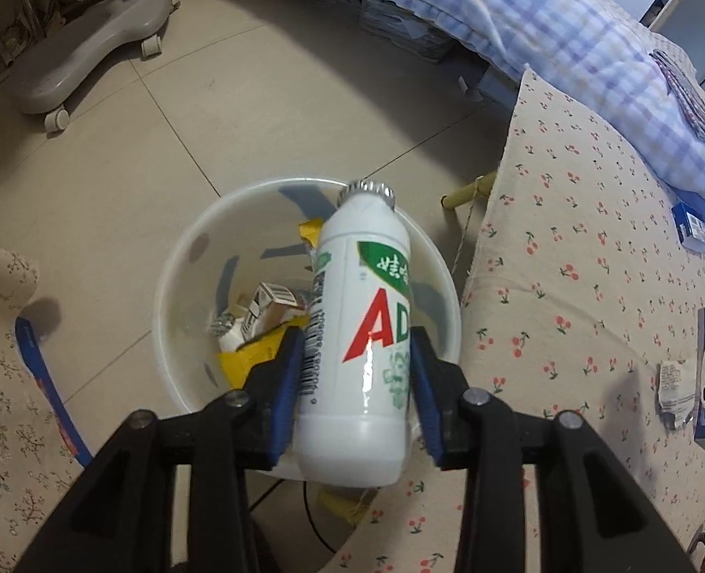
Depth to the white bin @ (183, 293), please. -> The depth is 18.1 cm.
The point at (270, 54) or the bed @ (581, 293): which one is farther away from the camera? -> It's the point at (270, 54).
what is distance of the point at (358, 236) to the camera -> About 11.0 cm from the camera.
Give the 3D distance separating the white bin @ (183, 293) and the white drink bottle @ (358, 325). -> I get 13.5 cm.
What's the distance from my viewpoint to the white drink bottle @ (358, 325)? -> Depth: 9.7 cm.
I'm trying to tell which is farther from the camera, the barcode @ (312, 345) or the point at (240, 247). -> The point at (240, 247), by depth.
